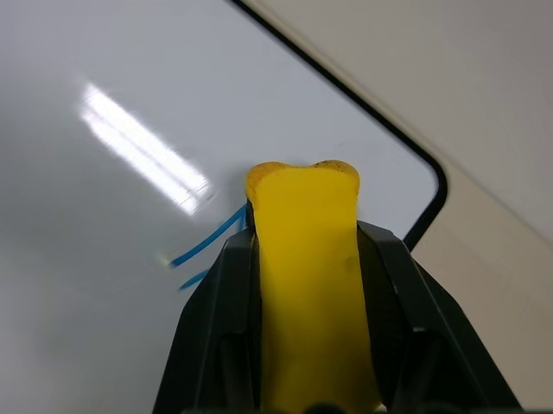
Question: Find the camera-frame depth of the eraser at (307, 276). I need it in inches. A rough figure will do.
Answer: 3

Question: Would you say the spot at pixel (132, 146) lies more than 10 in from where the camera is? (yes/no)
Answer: No.

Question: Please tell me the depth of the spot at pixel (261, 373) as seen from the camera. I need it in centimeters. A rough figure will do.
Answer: 8

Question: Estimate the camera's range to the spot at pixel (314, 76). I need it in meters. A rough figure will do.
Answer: 0.14

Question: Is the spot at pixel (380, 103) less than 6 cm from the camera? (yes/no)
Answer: No.

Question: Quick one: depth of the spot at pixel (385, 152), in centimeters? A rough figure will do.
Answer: 13

